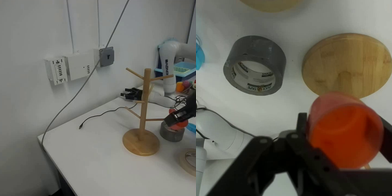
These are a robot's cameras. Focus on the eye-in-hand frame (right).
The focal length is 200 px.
**Estimate how far from the lens the thick tape roll at column 259, row 49 is. Give it in m. Number only.**
0.306

**Need depth of the squat plastic cup at column 345, row 133 from the camera. Give it in m. Number only.**
0.171

**quick check: point column 333, row 145 or point column 288, row 142 closer to cam?**
point column 288, row 142

**How far back is point column 351, row 128 relative to point column 235, row 187, as seen by the camera, in m? Number only.**
0.085

**Which is at a greater distance from the camera, point column 225, row 179 or point column 387, row 42?**
point column 387, row 42

**Checking: how far is point column 329, row 50 from my camera right now, in m? Number only.**
0.317

**How far apart, point to point, are the thick tape roll at column 259, row 49 and the squat plastic cup at column 345, row 133, in m? Number only.**
0.197

